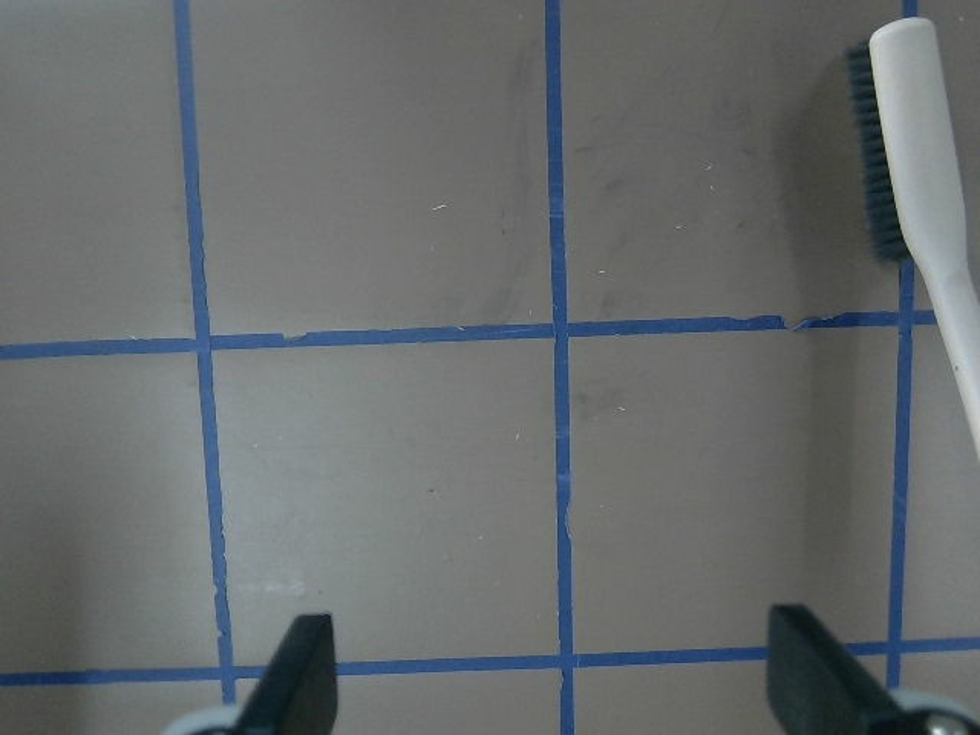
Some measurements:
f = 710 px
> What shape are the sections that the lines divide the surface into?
They are roughly square.
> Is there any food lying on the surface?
No, there is no food on the surface.
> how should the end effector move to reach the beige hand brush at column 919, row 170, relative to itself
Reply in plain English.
Shift 23.9 centimeters to the right, 14.8 centimeters up and 27.9 centimeters forward.
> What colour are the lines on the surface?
The lines are blue.
